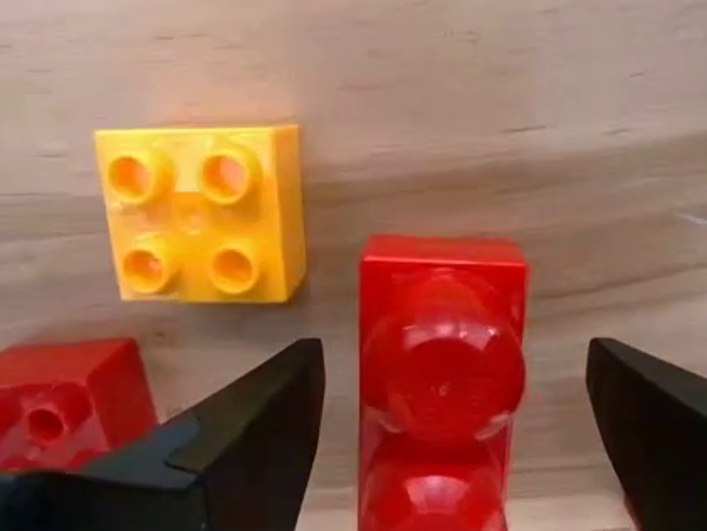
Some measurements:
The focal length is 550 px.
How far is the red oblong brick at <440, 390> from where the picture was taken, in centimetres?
Roughly 8.3 cm
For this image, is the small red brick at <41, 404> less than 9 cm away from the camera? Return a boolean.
False
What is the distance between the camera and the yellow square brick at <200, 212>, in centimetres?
Roughly 9.9 cm
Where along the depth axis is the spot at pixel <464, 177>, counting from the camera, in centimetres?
Roughly 11.3 cm
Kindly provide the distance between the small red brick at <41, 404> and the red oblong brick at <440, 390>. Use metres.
Roughly 0.082 m
